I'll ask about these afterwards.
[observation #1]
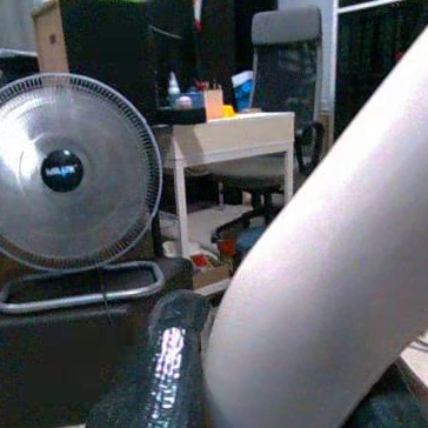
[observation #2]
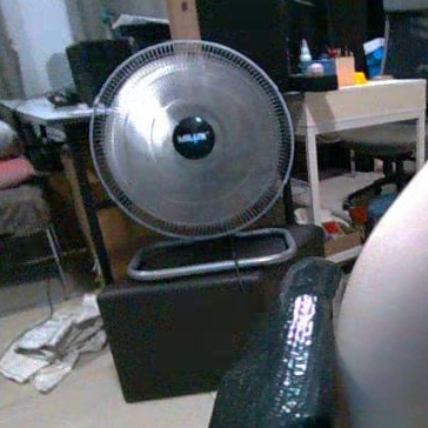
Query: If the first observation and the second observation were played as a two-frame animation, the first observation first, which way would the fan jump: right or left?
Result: Right.
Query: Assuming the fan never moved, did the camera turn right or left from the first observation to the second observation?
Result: Left.
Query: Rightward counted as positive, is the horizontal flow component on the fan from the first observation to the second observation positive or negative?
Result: Positive.
